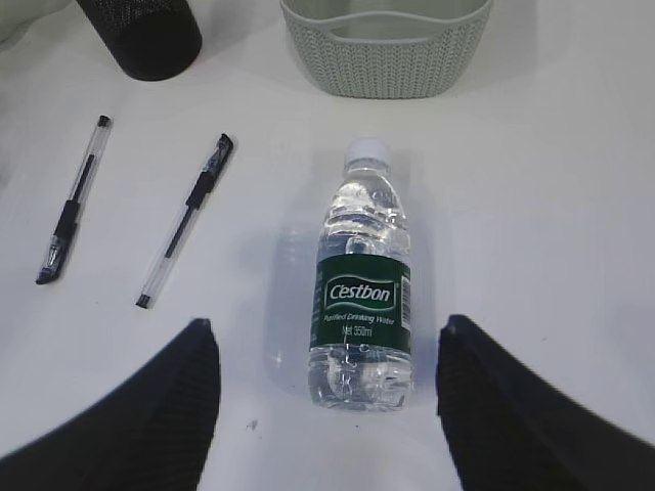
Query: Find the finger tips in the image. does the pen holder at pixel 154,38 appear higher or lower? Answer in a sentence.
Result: The pen holder at pixel 154,38 is higher in the image.
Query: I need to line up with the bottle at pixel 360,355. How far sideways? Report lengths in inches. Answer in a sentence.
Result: The left/right displacement of the bottle at pixel 360,355 relative to the tool tip is 0.8 in right.
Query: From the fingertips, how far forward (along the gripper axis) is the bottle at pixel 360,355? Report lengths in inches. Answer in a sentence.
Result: Along the gripper's pointing direction, the bottle at pixel 360,355 lies ahead of the fingertips by 4.7 in.
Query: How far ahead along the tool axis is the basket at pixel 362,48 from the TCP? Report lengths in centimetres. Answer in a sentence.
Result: The fingertips would draw level with the basket at pixel 362,48 after a forward move of 26.6 cm.
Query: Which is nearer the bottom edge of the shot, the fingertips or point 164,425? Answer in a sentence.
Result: Point 164,425 is closer to the bottom edge than the fingertips.
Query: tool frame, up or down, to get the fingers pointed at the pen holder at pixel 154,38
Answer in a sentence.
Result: In the tool frame, pointing straight at the pen holder at pixel 154,38 requires the gripper to move up.
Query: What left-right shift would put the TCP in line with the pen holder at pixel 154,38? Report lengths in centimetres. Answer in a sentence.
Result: The horizontal offset in the image from the tool tip to the pen holder at pixel 154,38 is 13.3 cm left.
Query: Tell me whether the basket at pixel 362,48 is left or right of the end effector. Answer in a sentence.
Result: In the photo, the basket at pixel 362,48 is found to the right of the gripper.
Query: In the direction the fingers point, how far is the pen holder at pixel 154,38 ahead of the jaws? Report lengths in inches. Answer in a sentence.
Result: Moving straight along its axis, the tool tip reaches the level of the pen holder at pixel 154,38 after 13.6 in.
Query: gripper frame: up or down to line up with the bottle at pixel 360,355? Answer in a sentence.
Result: In the end effector's frame, pointing straight at the bottle at pixel 360,355 requires the gripper to move down.
